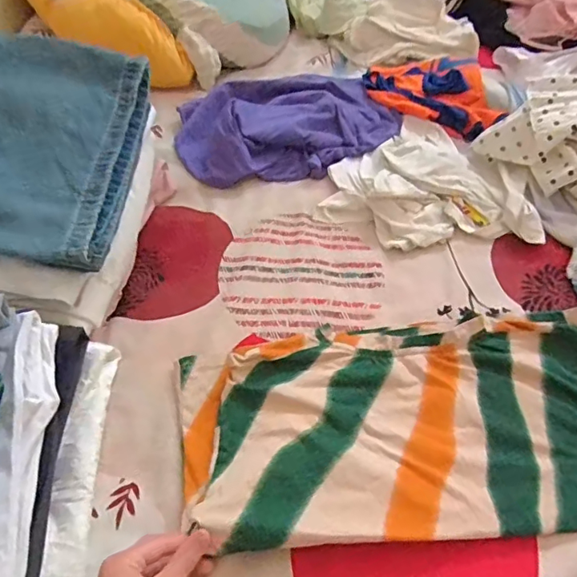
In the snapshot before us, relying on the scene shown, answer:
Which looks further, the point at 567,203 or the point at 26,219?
the point at 567,203

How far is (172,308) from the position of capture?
0.663m

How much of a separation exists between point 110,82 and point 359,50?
0.589 meters

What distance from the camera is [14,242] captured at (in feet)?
1.741

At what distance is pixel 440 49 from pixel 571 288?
59.5 cm

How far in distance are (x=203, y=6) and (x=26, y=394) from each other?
820mm

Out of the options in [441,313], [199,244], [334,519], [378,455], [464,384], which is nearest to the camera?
[334,519]

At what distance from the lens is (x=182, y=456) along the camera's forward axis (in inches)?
21.16

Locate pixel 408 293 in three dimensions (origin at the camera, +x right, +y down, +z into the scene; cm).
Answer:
(15.9, 0.7, 67.9)

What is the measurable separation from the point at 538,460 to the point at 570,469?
3.2 centimetres

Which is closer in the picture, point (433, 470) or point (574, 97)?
point (433, 470)

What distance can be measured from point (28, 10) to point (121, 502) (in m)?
0.989

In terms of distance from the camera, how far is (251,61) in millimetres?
1065

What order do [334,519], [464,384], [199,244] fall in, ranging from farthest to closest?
[199,244]
[464,384]
[334,519]

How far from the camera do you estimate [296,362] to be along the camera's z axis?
1.953 feet

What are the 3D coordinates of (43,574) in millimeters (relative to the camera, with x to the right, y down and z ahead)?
(-211, 246, 441)

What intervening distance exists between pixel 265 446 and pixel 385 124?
0.605 metres

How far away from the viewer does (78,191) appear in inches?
22.55

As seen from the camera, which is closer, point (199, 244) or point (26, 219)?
point (26, 219)

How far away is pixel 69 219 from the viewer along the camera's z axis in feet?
1.818

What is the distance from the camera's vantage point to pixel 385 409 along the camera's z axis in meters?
0.563

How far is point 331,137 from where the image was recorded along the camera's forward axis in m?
0.845

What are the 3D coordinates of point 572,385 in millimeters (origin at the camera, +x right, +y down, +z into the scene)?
(316, 108, 571)
